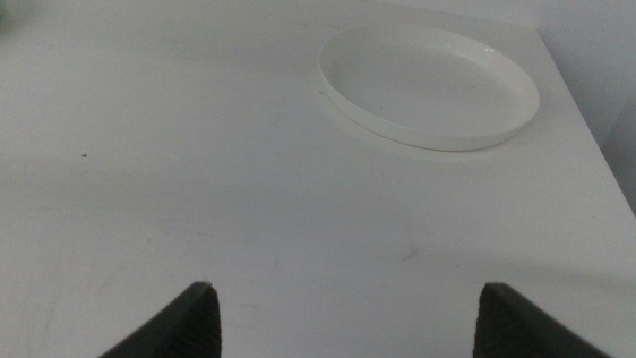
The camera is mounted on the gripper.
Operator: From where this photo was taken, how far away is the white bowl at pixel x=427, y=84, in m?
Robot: 0.446 metres
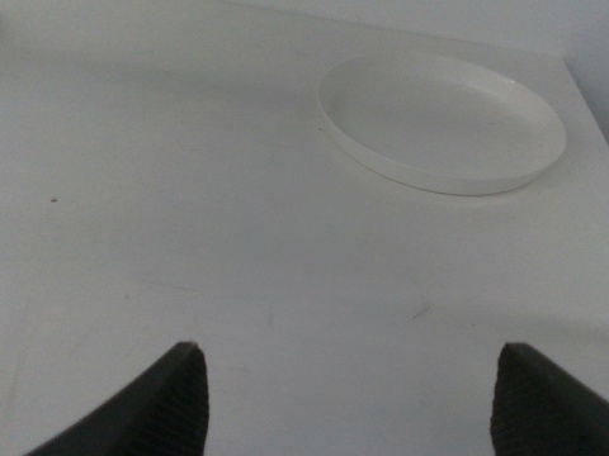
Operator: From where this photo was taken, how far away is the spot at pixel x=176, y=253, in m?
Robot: 0.302 metres
